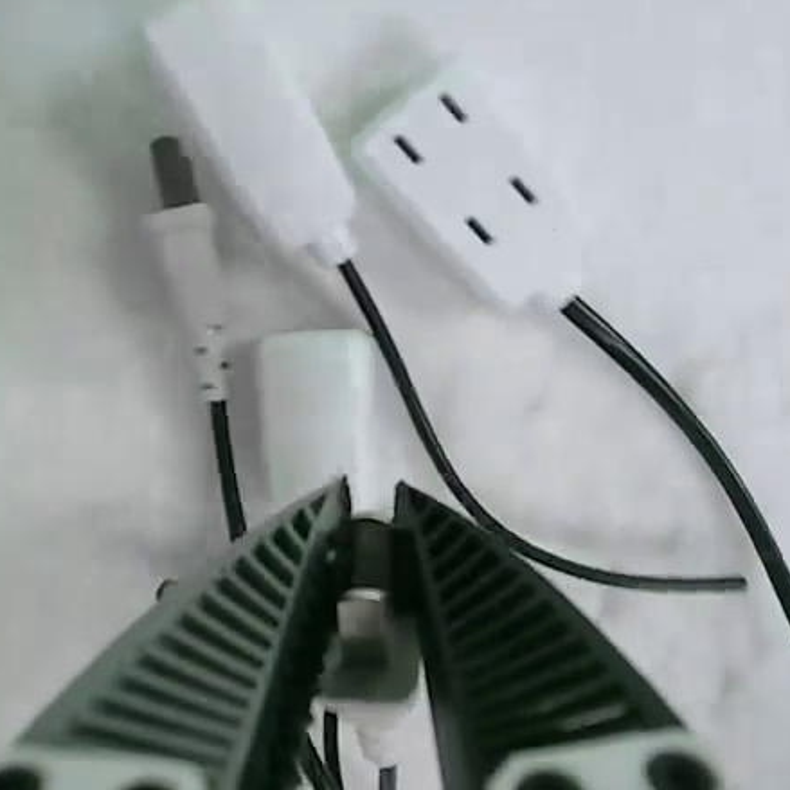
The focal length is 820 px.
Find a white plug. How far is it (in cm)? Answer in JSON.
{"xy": [447, 161], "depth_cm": 15.0}
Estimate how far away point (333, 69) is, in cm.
16.2
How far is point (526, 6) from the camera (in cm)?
16.3
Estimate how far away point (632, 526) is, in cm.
18.0
